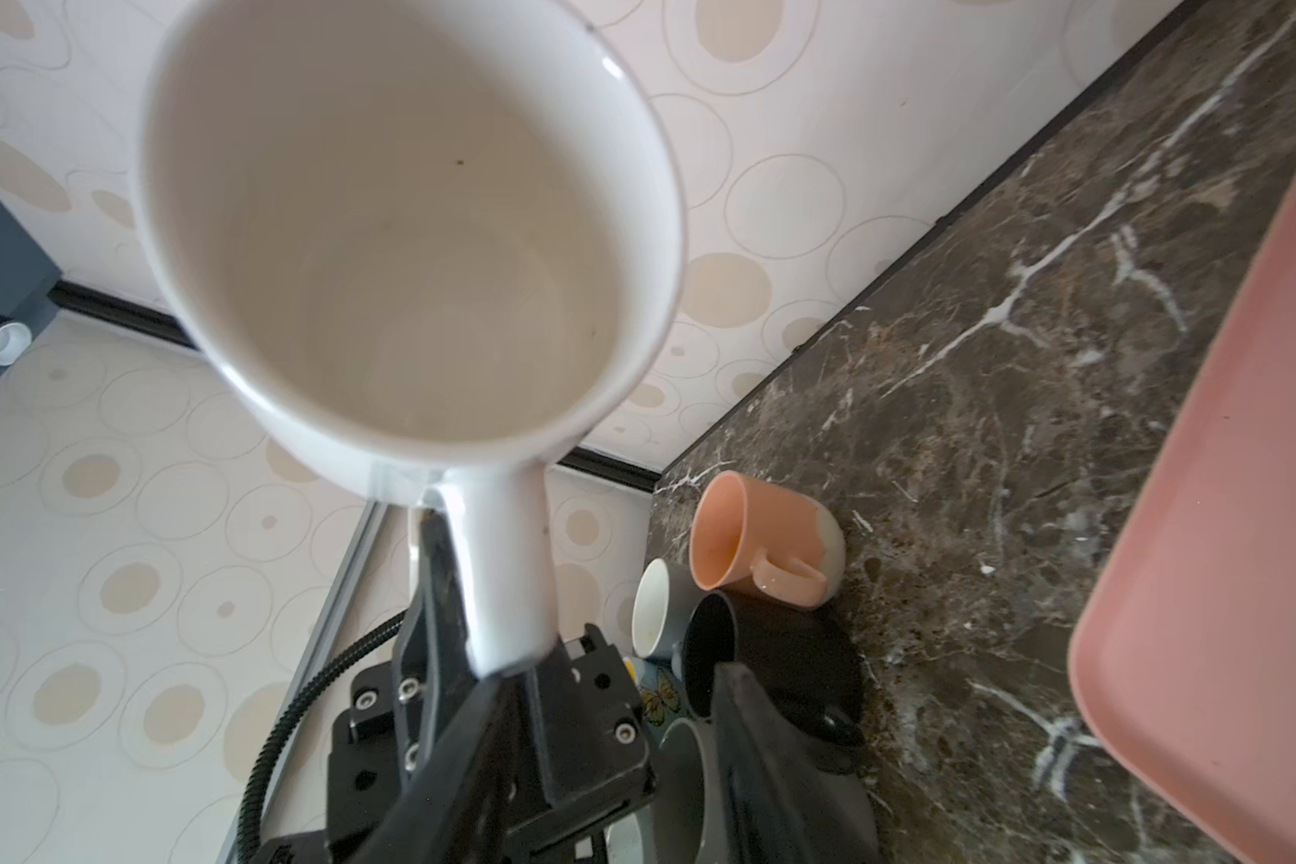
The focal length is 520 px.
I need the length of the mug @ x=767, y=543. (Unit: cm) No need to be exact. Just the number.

12

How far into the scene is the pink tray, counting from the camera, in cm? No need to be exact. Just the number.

19

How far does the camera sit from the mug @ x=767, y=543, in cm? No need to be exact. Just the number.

36

